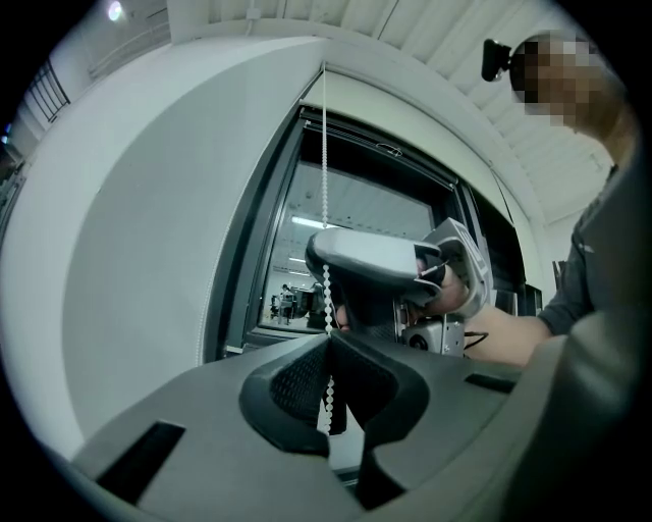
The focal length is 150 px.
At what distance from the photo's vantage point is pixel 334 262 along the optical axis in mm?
101

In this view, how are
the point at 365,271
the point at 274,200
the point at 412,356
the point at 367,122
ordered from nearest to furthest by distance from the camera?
the point at 412,356 < the point at 365,271 < the point at 274,200 < the point at 367,122

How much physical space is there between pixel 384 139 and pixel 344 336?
72.5 cm

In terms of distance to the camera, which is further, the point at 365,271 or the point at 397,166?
the point at 397,166

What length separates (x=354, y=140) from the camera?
0.492 meters

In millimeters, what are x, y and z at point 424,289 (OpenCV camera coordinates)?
(80, 24, 112)

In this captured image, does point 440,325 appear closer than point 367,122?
Yes

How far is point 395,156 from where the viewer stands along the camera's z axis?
0.536m

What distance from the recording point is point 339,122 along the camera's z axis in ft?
1.544

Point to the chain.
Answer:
(324, 153)

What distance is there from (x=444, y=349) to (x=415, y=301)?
0.057 m

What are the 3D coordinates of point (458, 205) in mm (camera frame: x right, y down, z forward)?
(640, -262, 582)

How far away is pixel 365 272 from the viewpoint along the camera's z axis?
0.103m

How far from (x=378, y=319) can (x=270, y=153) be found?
43.3 cm

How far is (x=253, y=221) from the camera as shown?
32.2 centimetres

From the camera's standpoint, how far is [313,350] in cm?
8.2

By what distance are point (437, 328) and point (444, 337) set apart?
14 mm

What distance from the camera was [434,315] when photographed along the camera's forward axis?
0.127 metres
